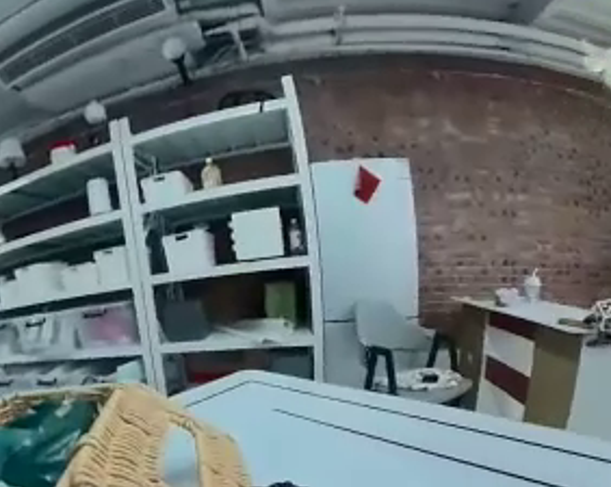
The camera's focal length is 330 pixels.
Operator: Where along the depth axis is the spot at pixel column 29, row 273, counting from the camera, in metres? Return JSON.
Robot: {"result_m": 1.677}
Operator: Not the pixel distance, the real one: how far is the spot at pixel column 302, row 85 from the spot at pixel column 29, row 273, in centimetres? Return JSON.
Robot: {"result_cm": 234.3}
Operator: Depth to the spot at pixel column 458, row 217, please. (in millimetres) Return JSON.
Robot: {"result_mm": 2561}
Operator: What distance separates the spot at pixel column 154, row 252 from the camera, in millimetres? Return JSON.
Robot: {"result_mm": 1891}
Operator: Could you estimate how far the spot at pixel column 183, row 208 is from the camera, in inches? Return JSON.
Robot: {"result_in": 76.4}
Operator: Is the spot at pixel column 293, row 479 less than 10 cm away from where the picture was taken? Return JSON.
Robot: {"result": false}
